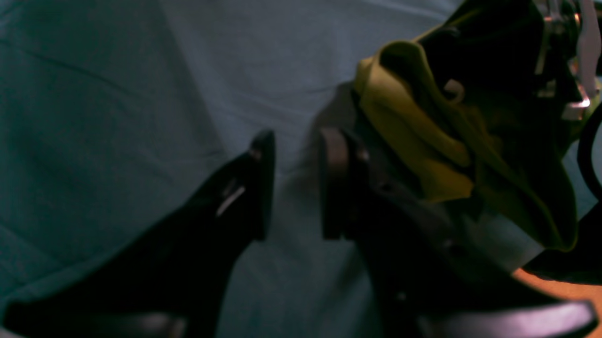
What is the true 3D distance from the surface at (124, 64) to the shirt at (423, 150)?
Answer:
approx. 0.260 metres
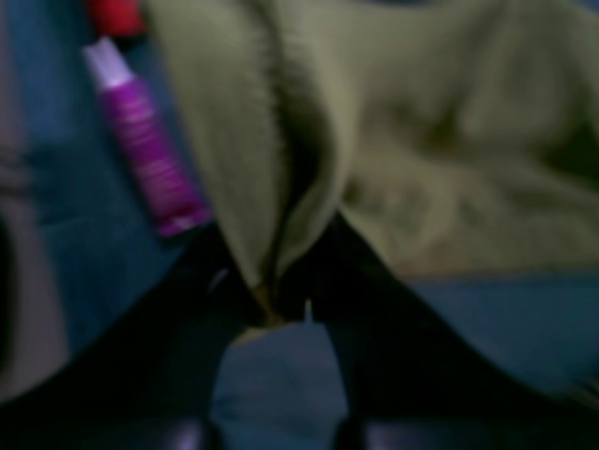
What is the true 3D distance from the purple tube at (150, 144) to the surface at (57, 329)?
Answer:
approx. 0.107 metres
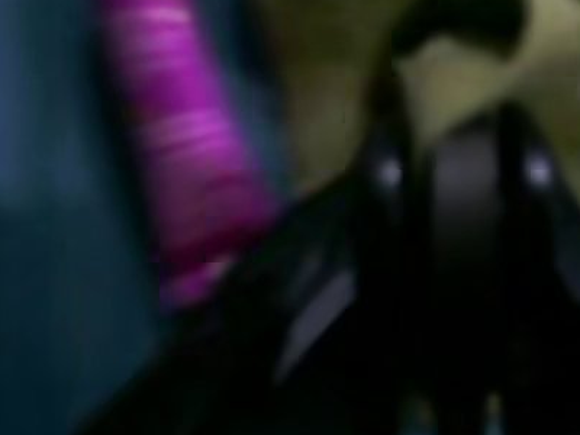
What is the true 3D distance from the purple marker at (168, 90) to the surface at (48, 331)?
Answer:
approx. 0.052 metres
